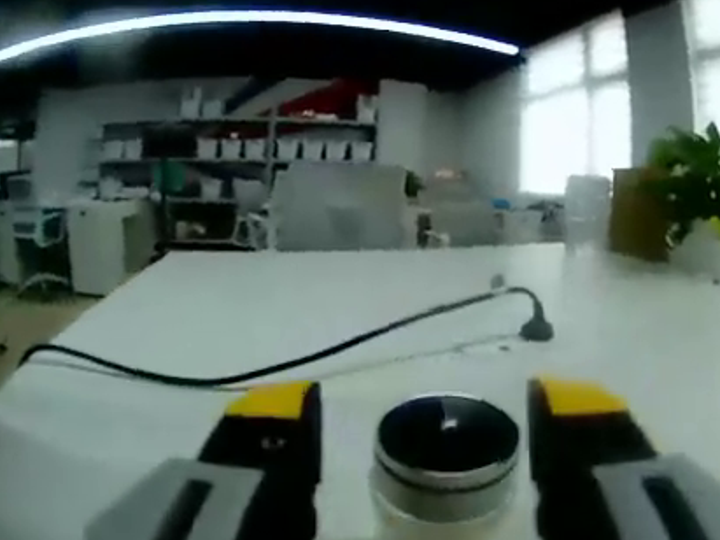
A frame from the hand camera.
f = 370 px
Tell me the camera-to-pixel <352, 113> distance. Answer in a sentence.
It's roughly 4.88 m from the lens.
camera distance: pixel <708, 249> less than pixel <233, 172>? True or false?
True
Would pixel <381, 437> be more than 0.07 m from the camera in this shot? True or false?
True
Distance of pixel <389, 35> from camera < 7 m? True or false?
True
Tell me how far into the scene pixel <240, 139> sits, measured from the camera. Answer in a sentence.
I'd say 4.71 m.
